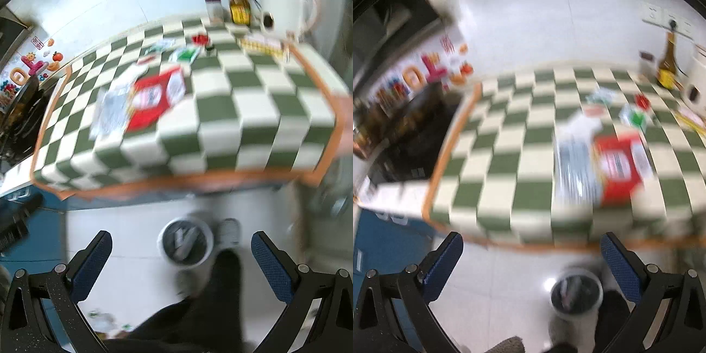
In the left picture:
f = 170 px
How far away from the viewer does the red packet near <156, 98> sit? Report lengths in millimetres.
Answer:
327 millimetres
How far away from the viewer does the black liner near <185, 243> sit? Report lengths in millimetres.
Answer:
817 millimetres
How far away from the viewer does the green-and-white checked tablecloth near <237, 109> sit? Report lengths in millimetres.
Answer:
277 millimetres
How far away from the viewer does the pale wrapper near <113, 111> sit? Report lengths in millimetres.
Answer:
347 millimetres
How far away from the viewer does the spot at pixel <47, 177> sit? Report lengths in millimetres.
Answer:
393 millimetres
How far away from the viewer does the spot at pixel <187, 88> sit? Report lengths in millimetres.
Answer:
319 millimetres
